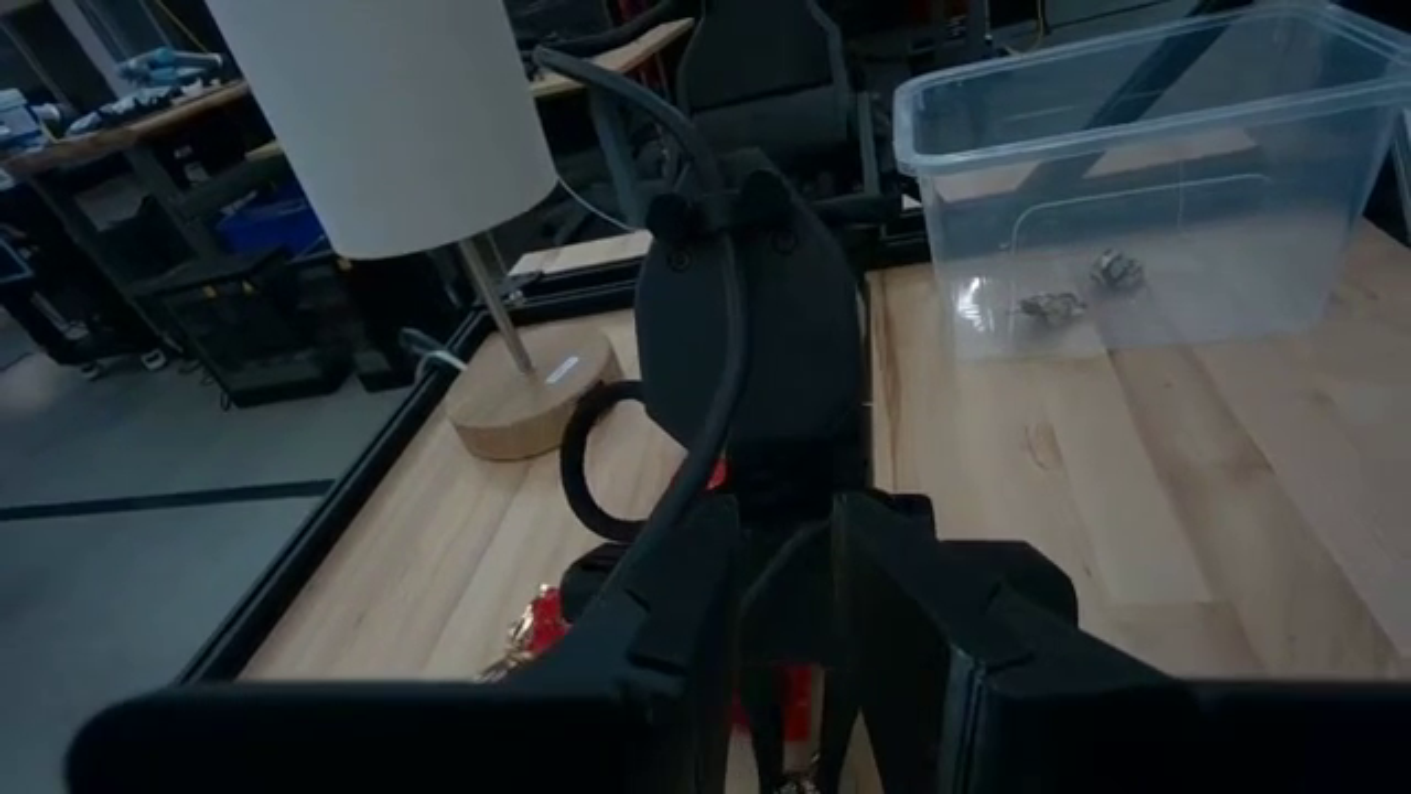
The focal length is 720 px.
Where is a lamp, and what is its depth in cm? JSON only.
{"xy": [389, 84], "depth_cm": 38.8}
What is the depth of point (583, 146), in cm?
294.7
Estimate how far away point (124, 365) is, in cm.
355.2
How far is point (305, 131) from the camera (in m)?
0.40
